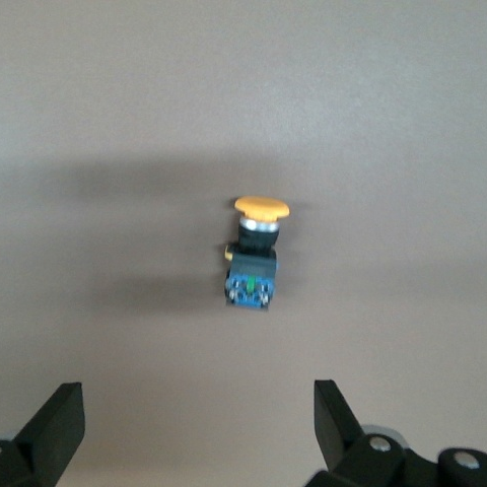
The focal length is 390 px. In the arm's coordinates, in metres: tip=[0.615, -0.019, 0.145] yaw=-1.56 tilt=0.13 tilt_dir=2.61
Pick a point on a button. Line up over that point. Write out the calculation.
Button: pixel (252, 255)
Spot straight below the gripper: (221, 275)
Offset right in the image ≈ 0.024 m
Offset up in the image ≈ 0.023 m
Image right, in the arm's axes = (cos(yaw), sin(yaw)) = (cos(-1.56), sin(-1.56)) = (0.011, -1.000)
Image up, in the arm's axes = (-sin(yaw), cos(yaw)) = (1.000, 0.011)
Move = offset right * image right + offset up * image up = 0.024 * (0.011, -1.000) + 0.023 * (1.000, 0.011) = (0.023, -0.024) m
Goal = tip + move = (0.615, -0.019) + (0.023, -0.024) = (0.638, -0.043) m
Distance to move = sqrt(0.023^2 + (-0.024)^2) = 0.033 m
Lined up before the move (within 0.02 m)? 0.033 >= 0.02, so no
